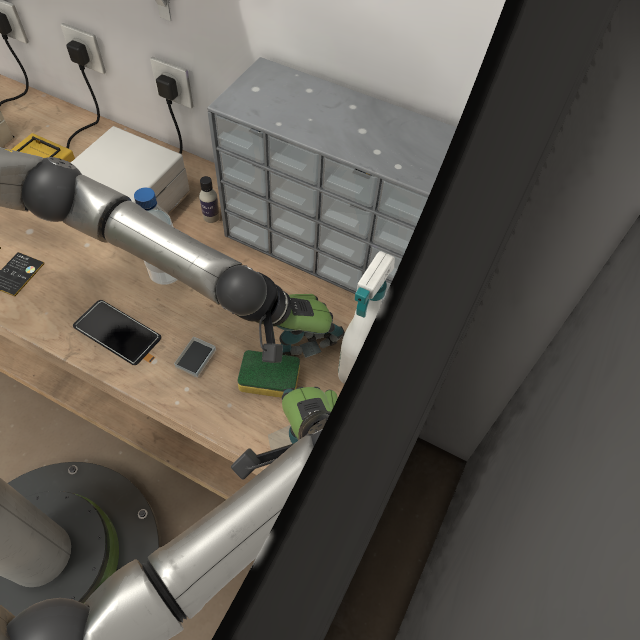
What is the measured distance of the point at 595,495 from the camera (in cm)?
51.5

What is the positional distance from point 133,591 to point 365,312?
0.446 m

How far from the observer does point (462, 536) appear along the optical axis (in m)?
1.170

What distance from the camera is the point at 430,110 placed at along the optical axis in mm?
933

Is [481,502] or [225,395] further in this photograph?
[481,502]

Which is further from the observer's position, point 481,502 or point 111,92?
point 111,92

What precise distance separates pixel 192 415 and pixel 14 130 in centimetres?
83.0

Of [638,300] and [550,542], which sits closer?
[550,542]

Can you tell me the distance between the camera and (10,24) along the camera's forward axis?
1.255m

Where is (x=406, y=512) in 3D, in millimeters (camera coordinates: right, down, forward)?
(246, 547, 1676)

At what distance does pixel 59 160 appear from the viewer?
88.7 cm

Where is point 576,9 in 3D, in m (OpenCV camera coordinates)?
(0.017, -0.021, 0.040)

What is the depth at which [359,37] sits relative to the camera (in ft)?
2.945

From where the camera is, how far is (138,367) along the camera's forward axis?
0.997 metres

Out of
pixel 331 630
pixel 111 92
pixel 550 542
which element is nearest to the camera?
pixel 550 542

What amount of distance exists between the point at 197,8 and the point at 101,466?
1224 mm

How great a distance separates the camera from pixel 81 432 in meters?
1.768

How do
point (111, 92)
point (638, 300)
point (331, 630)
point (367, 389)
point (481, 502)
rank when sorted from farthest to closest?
1. point (331, 630)
2. point (111, 92)
3. point (481, 502)
4. point (638, 300)
5. point (367, 389)

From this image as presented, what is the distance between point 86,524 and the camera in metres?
1.487

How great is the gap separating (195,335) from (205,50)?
51.4cm

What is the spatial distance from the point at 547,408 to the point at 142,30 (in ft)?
3.218

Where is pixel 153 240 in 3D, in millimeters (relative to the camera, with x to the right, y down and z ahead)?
(-241, -115, 852)

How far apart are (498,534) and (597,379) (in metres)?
0.288
